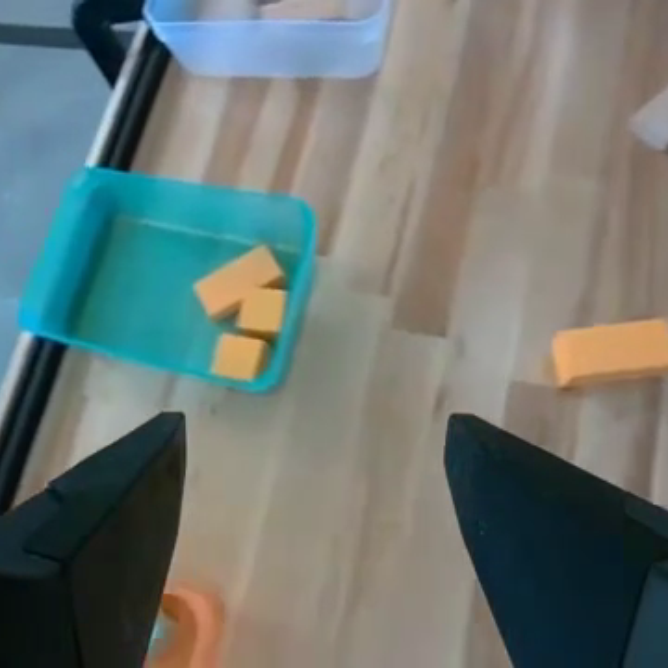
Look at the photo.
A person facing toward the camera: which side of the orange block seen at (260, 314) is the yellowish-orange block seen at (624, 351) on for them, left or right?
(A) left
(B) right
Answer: (A)
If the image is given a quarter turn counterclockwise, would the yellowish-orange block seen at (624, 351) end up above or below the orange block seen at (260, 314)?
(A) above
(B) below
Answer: (A)
